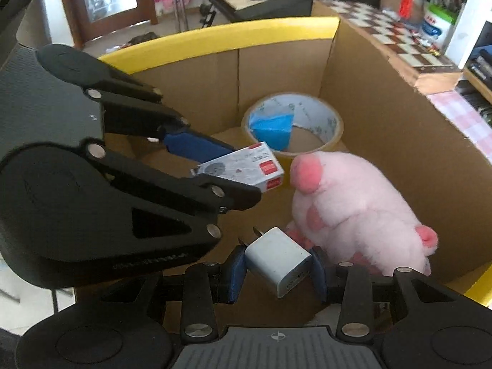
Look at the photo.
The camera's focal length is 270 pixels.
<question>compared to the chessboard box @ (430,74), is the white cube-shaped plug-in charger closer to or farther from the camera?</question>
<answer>closer</answer>
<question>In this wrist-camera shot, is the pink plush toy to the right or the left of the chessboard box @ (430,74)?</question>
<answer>left</answer>
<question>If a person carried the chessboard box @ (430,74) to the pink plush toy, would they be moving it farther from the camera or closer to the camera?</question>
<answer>closer</answer>
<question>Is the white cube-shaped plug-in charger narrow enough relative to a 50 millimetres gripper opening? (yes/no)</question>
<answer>yes</answer>
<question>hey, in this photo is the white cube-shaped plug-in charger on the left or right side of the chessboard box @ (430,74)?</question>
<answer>left</answer>
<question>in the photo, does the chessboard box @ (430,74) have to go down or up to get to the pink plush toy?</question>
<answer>down</answer>
